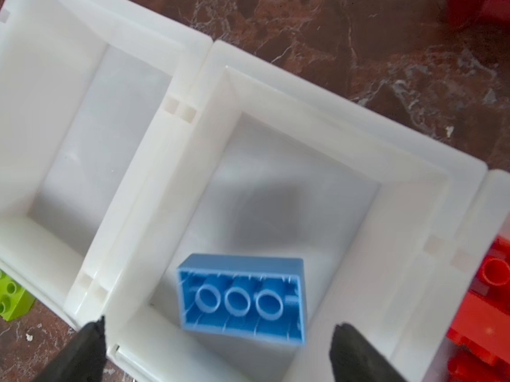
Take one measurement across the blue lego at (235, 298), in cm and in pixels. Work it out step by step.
Real size ≈ 6.0 cm
Endpoints: (178, 295), (305, 302)
Size in the image = √((305 − 178)² + (302 − 295)²) = 127 px
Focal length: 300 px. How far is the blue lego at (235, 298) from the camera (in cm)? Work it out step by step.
Distance = focal length × real size ÷ size in the image = 300 × 6.0 ÷ 127 = 14.2 cm
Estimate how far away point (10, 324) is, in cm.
24.2
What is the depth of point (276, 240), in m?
0.200
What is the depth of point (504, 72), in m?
0.182
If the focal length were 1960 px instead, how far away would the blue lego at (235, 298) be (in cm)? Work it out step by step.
Distance = focal length × real size ÷ size in the image = 1960 × 6.0 ÷ 127 = 92.6 cm
